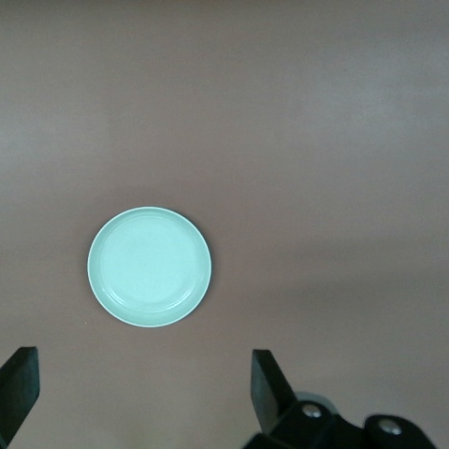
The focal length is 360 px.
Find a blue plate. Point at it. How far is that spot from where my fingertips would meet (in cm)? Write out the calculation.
Where the fingertips would meet: pixel (148, 357), depth ≈ 16.4 cm
Blue plate: pixel (150, 261), depth ≈ 59.8 cm
Forward = object depth - fingertip depth = 59.8 - 16.4 = 43.4 cm
Right of the fingertips ≈ -2.6 cm
Down from the fingertips ≈ -0.1 cm
Straight-line distance = sqrt(forward^2 + right^2 + down^2) = sqrt(43.4^2 + (-2.6)^2 + (-0.1)^2) = 43.5 cm
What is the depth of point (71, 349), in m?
0.628
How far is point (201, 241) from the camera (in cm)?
57.6
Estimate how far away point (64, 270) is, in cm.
60.8
